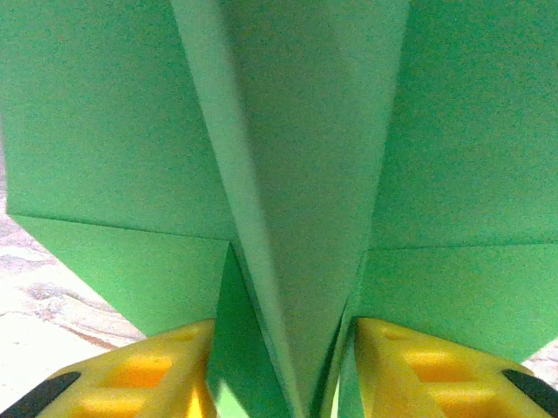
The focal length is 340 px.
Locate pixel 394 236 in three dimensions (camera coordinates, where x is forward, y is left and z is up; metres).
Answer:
(0.082, -0.027, -0.006)

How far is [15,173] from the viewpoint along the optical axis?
0.266 feet

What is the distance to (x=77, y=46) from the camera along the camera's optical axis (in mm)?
70

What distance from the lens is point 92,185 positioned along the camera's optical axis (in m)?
0.08

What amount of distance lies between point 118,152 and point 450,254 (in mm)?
82

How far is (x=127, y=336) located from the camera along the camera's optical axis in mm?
100

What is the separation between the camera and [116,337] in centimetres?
10.0

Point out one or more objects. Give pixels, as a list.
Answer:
- green wings (288, 148)

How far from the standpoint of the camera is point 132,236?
8.6 cm

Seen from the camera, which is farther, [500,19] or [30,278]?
[30,278]

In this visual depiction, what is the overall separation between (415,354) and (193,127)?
0.07m

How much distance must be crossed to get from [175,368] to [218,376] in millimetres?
16

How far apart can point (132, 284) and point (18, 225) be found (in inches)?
1.33

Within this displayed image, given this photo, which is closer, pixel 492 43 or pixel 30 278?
pixel 492 43

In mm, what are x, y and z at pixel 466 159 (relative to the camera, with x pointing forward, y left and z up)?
(74, -40, 11)

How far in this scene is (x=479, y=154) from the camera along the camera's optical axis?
73mm

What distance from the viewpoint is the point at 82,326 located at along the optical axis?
9.9 centimetres
